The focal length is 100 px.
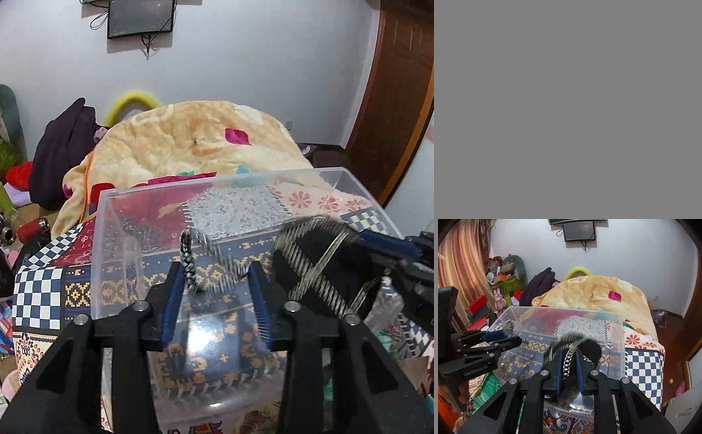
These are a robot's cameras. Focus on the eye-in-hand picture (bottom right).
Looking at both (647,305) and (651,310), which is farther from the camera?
(651,310)

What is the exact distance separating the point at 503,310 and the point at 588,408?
1061mm

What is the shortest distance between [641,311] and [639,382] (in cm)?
50.2

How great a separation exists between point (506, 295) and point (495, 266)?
1.088 m

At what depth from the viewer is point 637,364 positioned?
158 mm

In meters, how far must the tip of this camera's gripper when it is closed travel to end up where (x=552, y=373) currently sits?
0.052

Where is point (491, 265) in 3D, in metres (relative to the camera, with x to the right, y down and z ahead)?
(-1.384, -1.160, 1.200)

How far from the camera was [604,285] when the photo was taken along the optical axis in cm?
59.6

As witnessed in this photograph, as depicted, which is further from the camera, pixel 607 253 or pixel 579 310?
pixel 607 253

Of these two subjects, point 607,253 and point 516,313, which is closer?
point 516,313

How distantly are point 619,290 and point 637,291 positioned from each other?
0.160 m

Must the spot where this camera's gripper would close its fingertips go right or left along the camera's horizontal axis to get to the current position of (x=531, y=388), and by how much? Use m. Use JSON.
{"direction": "left", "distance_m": 0.025}

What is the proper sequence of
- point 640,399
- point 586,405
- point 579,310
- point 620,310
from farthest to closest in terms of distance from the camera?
point 620,310 > point 579,310 > point 586,405 > point 640,399

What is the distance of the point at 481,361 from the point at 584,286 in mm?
677

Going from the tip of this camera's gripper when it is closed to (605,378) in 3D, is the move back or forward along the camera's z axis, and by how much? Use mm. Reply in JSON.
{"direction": "back", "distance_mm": 61}

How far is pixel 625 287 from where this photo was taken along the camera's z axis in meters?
0.568

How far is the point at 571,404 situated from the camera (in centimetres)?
13.0

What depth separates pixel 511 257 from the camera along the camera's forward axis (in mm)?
1214

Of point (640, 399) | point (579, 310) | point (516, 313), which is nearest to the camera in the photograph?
point (640, 399)

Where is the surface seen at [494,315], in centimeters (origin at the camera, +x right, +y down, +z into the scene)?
(-59.1, -11.1, 67.0)

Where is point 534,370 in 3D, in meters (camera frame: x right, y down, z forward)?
(-0.064, 0.083, 0.184)

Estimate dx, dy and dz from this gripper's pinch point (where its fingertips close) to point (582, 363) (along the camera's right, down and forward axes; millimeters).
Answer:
(14, -3, -37)

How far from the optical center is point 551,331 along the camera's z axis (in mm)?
237

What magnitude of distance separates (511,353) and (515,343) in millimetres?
93

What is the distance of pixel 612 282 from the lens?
23.07 inches

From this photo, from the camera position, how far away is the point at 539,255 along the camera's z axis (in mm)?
1218

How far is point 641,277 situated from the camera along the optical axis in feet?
3.334
